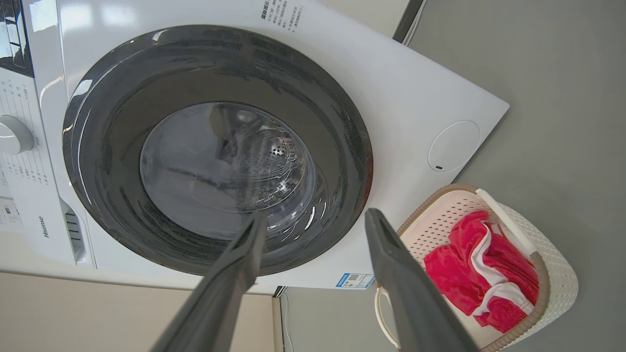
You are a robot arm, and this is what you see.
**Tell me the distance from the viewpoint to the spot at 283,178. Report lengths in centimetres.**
51.7 cm.

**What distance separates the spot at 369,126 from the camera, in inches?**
17.3 in.

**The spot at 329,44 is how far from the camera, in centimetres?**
34.7 cm.

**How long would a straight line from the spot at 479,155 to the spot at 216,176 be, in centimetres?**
57.8 cm.

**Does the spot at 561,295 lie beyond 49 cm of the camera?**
No.

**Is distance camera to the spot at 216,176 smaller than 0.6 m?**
Yes.

